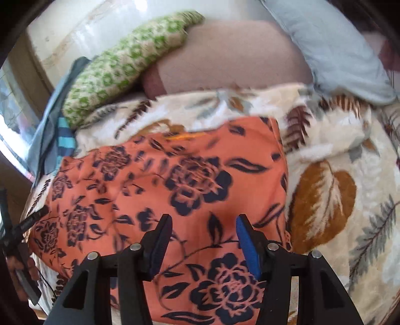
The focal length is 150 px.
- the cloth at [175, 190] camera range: 16.2 cm.
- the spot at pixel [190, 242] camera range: 13.7 cm.
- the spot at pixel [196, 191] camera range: 15.1 cm.
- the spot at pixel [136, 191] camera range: 17.9 cm.
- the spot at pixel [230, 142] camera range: 17.4 cm.
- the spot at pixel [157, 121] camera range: 32.1 cm.
